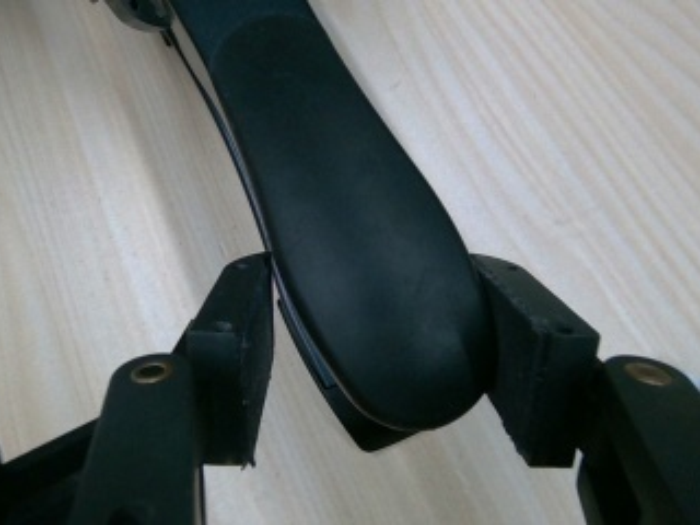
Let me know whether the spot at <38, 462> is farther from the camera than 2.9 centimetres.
yes
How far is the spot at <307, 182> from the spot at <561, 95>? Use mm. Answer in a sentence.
The segment joining the spot at <307, 182> and the spot at <561, 95> has a length of 153 millimetres.
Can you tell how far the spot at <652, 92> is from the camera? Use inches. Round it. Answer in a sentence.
The spot at <652, 92> has a depth from the camera of 8 inches.
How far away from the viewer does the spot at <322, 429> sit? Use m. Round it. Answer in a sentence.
The spot at <322, 429> is at a depth of 0.17 metres.
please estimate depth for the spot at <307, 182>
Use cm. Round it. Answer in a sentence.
From the viewpoint of this photo, the spot at <307, 182> is 10 centimetres away.
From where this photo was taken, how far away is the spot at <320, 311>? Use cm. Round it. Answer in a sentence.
The spot at <320, 311> is at a depth of 9 centimetres.
